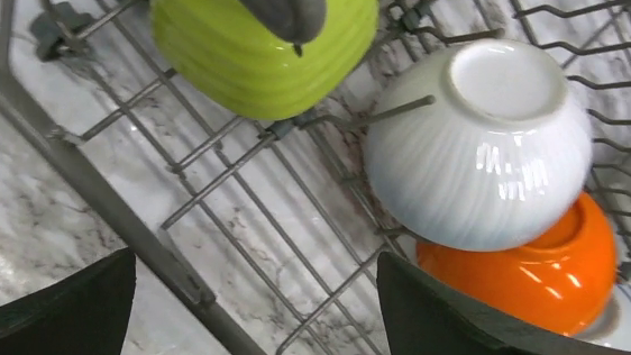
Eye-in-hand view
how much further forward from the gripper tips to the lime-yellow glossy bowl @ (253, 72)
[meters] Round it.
0.08m
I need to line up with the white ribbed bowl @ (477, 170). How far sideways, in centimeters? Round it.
10cm right
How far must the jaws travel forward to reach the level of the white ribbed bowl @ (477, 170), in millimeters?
56mm
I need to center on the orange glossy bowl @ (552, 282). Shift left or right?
Right
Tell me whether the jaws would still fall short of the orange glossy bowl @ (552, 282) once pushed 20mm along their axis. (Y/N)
Y
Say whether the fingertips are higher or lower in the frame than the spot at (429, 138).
Lower
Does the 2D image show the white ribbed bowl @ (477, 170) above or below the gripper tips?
Above
